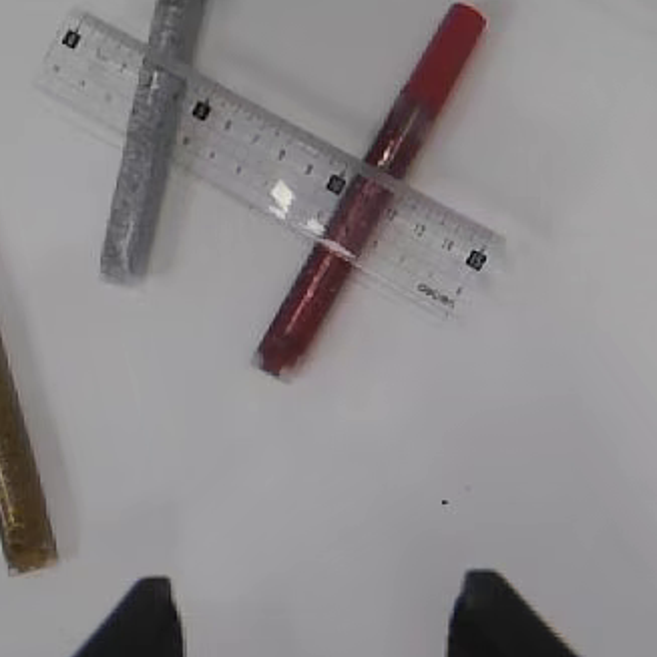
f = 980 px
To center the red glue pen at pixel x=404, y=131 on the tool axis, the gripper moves 3.4 cm right and 2.1 cm up.
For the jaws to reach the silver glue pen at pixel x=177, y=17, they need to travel 3.7 cm left, 5.3 cm up and 24.4 cm forward.
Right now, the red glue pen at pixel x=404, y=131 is 21.8 cm from the gripper tips.
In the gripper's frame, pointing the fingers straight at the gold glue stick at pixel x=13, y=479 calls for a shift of 9.4 cm left and 8.5 cm down.
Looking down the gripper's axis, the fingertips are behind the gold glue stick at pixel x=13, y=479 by 18.6 cm.
